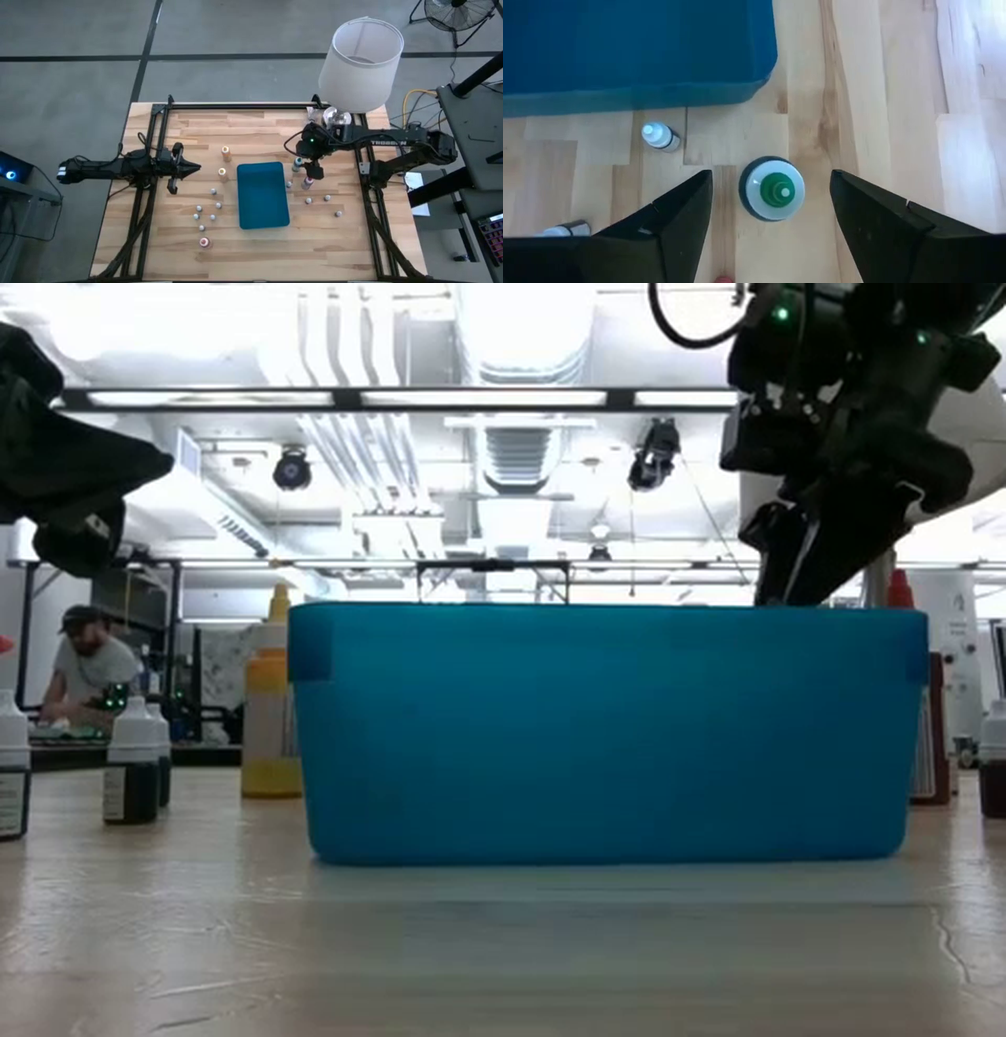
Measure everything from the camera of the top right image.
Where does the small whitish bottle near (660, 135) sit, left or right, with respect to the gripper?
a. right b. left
b
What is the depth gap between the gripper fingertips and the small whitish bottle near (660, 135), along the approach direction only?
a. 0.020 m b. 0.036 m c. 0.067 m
c
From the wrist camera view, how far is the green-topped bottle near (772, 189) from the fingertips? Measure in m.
0.004 m
